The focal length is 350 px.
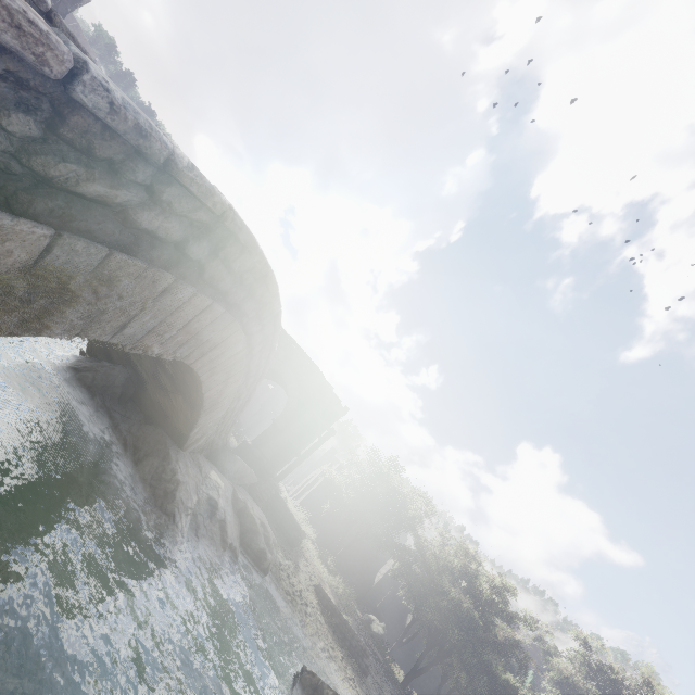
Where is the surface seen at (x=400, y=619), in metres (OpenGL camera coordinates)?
(5.47, -28.23, -36.06)

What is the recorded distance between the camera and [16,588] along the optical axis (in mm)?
4863

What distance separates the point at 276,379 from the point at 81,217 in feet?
63.7

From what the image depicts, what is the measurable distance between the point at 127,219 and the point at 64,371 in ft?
24.1

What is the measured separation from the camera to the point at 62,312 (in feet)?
8.52

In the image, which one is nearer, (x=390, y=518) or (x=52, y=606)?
(x=52, y=606)

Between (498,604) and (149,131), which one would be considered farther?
(498,604)

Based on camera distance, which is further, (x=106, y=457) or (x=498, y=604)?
(x=498, y=604)

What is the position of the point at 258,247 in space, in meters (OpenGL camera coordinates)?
(-0.98, 1.11, -3.83)

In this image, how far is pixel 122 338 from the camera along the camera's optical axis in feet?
11.1

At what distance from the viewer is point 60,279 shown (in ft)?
7.77

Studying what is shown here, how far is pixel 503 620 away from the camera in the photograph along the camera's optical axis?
19.6 metres

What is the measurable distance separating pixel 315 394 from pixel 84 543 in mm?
13319

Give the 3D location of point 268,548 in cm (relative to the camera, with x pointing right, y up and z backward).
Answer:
(-276, -705, -1216)

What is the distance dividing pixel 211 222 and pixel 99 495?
664 centimetres

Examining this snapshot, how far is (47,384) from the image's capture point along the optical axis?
738 centimetres

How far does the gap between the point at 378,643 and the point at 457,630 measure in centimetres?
544

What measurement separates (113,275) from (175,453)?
6618 millimetres

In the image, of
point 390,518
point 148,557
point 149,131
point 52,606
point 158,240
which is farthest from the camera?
point 390,518

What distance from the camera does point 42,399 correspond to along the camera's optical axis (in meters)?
7.28

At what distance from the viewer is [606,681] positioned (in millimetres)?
22234

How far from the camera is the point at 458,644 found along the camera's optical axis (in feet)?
58.6

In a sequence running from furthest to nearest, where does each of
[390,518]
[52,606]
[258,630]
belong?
[390,518] > [258,630] > [52,606]
